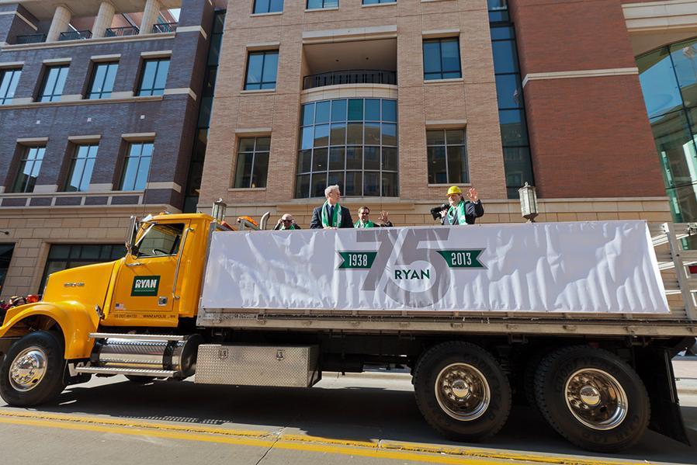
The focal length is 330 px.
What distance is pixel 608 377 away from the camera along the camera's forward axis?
3929 mm

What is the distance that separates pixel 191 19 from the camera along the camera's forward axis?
61.8 feet

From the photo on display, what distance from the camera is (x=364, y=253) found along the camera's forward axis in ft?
15.2

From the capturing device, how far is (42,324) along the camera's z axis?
5693 mm

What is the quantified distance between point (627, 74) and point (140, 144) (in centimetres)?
2293

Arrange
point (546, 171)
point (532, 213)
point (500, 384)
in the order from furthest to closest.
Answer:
1. point (546, 171)
2. point (532, 213)
3. point (500, 384)

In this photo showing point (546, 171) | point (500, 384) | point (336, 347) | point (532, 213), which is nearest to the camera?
point (500, 384)

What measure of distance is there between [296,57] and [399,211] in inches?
370

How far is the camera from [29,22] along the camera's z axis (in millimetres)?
20634

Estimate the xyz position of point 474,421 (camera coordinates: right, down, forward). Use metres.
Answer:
(1.55, 2.32, 4.06)

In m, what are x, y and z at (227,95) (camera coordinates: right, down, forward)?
(-5.88, -6.69, 16.15)

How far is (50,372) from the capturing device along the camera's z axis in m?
5.09

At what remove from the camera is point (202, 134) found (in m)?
18.1

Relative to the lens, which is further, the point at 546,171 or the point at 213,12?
the point at 213,12

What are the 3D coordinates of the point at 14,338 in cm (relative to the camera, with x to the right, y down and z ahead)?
(-560, 177, 556)

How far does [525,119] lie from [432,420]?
14990mm

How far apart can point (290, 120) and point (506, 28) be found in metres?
11.6

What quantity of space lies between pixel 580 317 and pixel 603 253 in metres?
0.86

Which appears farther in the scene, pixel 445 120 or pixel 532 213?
pixel 445 120

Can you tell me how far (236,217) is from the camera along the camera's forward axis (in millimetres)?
14078

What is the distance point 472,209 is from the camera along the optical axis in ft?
19.5

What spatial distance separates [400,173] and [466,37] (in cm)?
756

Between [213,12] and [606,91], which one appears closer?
[606,91]
